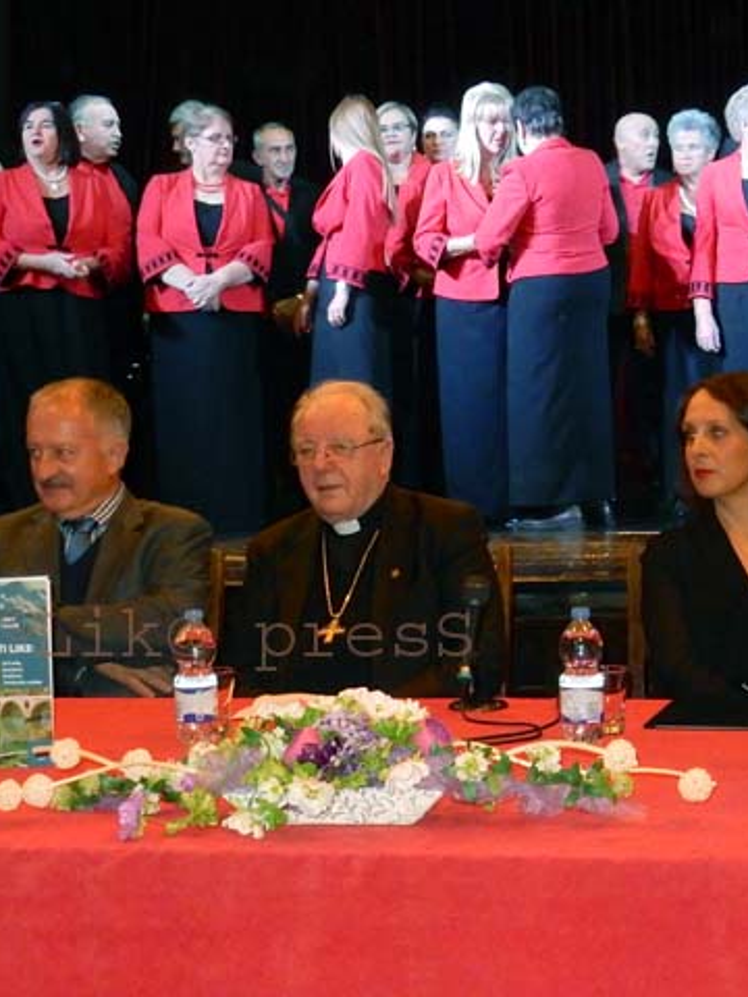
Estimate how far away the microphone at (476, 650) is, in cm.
246.7
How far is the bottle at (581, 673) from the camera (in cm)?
204.0
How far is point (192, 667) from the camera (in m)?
2.13
